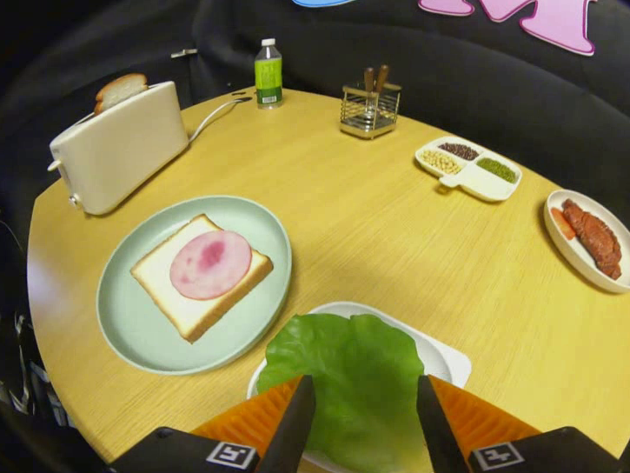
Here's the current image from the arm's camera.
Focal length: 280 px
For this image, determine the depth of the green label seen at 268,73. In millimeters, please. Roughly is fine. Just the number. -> 533
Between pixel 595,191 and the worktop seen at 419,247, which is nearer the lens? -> worktop seen at 419,247
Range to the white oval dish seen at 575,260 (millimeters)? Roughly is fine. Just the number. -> 227
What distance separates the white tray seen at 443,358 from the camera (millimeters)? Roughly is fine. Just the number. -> 179
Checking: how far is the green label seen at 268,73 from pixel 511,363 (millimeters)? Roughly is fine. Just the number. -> 709
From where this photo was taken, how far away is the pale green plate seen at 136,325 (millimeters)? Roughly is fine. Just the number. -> 208
